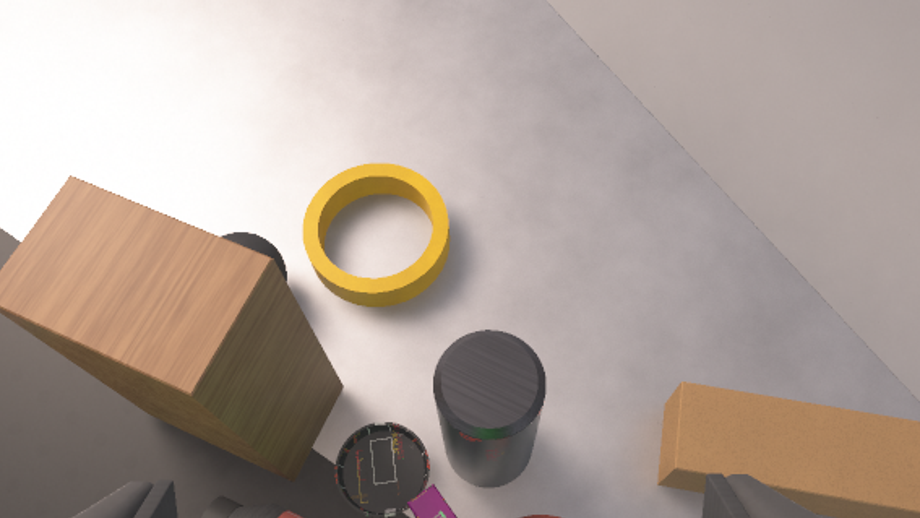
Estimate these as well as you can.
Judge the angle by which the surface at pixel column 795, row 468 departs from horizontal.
0 degrees
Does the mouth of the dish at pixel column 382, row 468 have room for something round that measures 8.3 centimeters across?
No
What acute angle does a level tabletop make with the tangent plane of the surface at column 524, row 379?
0 degrees
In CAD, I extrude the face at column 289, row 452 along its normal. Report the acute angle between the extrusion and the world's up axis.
90 degrees
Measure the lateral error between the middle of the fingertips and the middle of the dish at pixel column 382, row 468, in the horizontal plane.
9.5 centimeters
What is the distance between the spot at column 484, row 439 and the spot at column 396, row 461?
13.7 centimeters
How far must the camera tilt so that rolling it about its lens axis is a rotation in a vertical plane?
64 degrees
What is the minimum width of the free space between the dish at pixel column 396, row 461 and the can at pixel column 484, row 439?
1.1 centimeters
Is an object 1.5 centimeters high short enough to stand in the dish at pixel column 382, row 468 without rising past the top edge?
No
